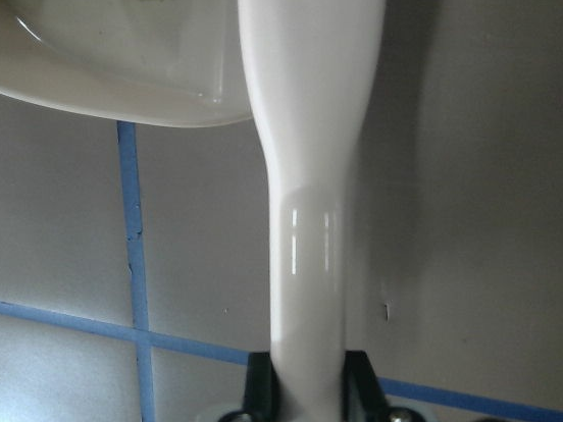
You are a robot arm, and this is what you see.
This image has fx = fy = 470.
Q1. From this vantage point, how far off is the surface at (234, 81), in inches? Round it. Number only.
A1. 8

Q2. dist the surface at (80, 128) to the surface at (512, 72), in inches? Round it. Number only.
A2. 8

Q3. What's the camera depth reading for the surface at (159, 278), in inches? Round it. Number only.
A3. 10

